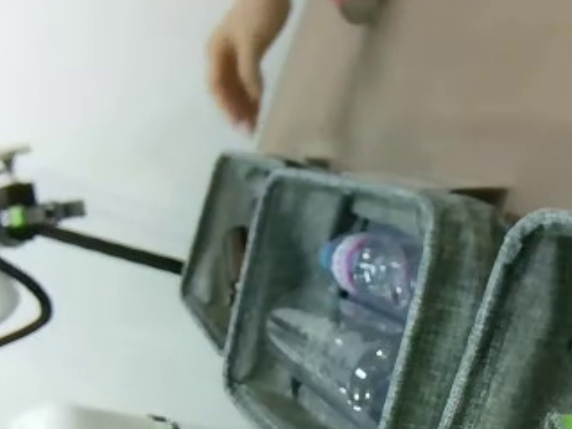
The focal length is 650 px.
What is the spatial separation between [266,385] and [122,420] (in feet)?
1.197

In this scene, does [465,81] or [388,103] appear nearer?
[465,81]

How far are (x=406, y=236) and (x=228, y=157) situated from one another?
434mm

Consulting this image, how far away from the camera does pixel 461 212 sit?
37.7cm

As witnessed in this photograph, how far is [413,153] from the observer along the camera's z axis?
0.604 metres

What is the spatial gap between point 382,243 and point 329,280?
4.62 inches

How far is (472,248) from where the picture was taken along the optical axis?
369 millimetres

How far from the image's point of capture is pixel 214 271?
95.3 cm

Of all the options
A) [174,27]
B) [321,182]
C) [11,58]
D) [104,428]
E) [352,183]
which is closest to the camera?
[352,183]

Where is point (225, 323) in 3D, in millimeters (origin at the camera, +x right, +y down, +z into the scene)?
(-82, 143, 854)

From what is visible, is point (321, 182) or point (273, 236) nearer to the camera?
point (321, 182)

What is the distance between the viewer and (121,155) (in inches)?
56.45

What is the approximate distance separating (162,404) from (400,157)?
122.5 cm

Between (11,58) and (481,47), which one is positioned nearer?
(481,47)

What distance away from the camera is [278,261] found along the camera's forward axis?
2.088 ft

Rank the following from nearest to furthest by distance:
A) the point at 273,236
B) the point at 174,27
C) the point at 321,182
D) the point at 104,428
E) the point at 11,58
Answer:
the point at 321,182 → the point at 273,236 → the point at 104,428 → the point at 11,58 → the point at 174,27

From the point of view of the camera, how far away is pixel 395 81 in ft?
2.219

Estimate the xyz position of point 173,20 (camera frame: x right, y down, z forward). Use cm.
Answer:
(-27.0, -45.4, 148.5)

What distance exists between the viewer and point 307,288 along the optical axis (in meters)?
0.650

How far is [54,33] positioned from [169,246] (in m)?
0.554

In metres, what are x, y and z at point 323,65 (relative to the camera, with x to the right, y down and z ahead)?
(0.050, -0.205, 0.887)

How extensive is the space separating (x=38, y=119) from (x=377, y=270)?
109.3 centimetres

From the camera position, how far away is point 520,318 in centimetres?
31.3
